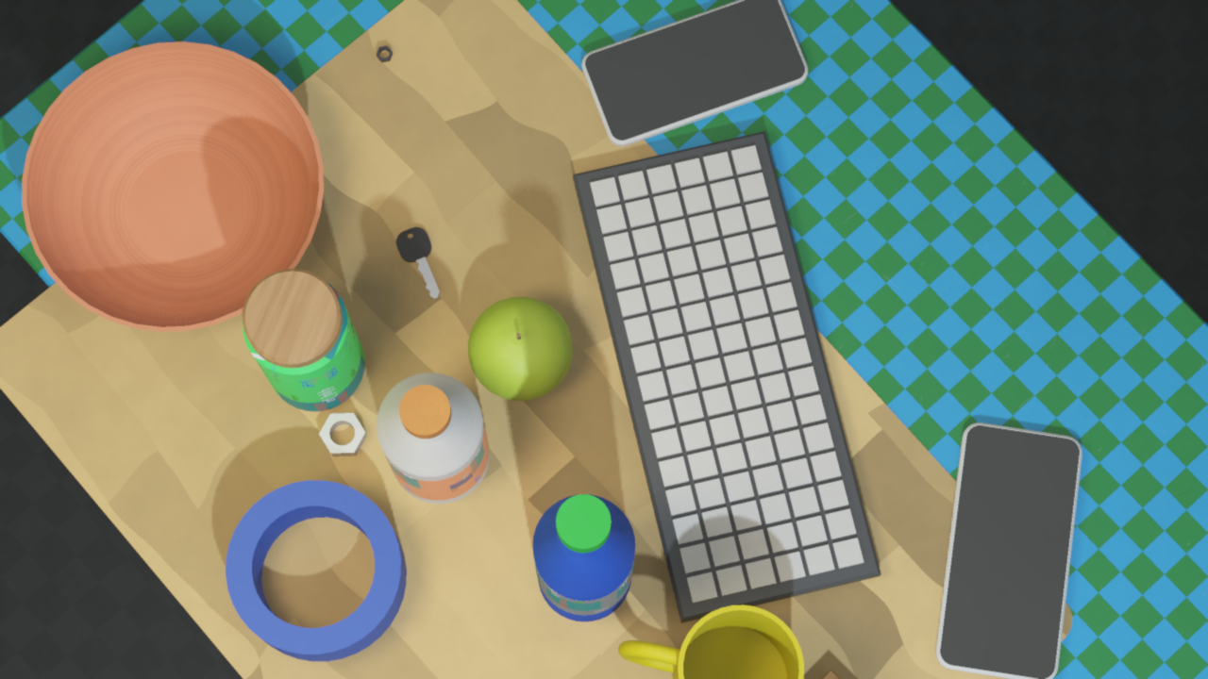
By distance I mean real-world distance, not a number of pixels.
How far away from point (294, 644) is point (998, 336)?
49.4cm

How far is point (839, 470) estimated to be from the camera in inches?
62.00

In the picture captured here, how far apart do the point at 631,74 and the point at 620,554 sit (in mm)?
372

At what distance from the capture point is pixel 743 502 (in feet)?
5.16

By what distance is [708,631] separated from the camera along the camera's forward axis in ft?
5.12

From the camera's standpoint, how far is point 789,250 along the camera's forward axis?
5.281ft

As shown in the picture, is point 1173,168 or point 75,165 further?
point 1173,168

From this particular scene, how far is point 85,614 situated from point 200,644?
11.5cm

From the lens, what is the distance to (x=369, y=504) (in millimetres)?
1537

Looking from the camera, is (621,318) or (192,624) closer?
(621,318)

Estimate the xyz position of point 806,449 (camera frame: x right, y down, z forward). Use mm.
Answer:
(129, 70, 1581)

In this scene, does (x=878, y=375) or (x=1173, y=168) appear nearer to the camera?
(x=878, y=375)

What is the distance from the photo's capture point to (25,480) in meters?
2.40

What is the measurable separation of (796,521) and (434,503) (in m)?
0.23

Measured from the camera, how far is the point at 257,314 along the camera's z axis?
1467 mm

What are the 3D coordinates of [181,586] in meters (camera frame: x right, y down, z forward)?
(-0.268, 0.157, 1.574)

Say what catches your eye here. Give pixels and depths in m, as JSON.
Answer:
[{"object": "keyboard", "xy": [725, 377], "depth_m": 1.591}]

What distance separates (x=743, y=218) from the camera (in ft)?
5.29
